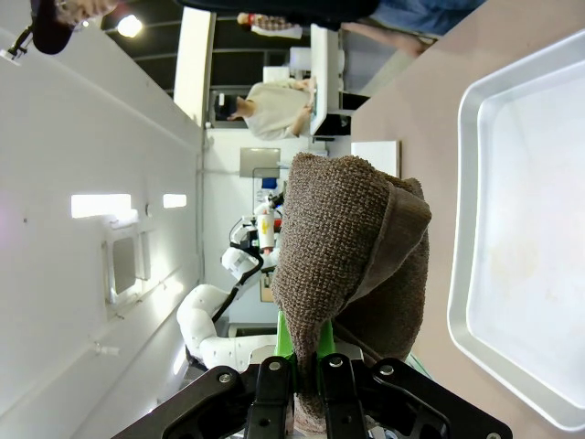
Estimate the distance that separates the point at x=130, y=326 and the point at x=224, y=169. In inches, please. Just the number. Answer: 121.0
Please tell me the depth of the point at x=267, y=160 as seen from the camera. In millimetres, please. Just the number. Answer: 5247
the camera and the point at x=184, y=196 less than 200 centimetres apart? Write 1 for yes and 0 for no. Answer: 0
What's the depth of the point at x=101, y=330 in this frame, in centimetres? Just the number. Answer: 234.2
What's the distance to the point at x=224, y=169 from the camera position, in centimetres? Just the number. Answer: 526.9
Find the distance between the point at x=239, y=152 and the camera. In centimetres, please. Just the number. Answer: 523.7
